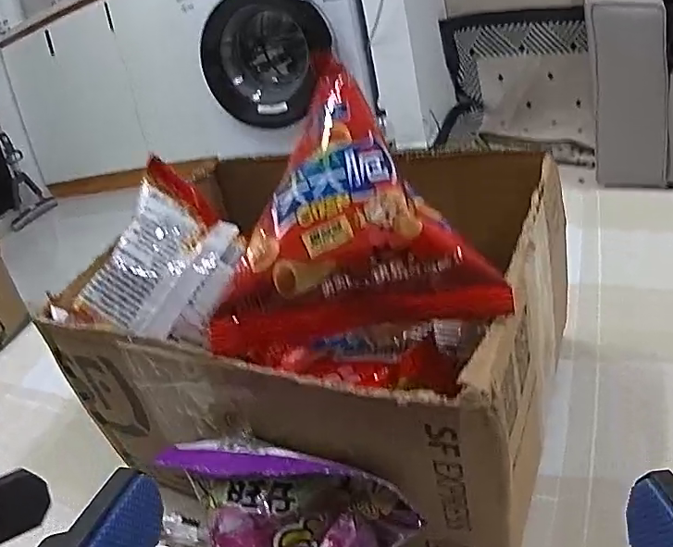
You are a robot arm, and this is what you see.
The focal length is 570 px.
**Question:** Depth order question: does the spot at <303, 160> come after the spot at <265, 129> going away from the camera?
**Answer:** no

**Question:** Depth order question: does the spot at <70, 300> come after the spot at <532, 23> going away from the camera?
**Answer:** no

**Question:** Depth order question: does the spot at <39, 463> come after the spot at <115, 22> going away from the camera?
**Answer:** no

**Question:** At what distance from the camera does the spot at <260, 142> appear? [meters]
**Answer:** 2.43 m

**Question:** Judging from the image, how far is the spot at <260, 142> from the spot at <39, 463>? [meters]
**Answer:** 2.22 m

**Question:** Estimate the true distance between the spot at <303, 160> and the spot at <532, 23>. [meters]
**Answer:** 2.60 m

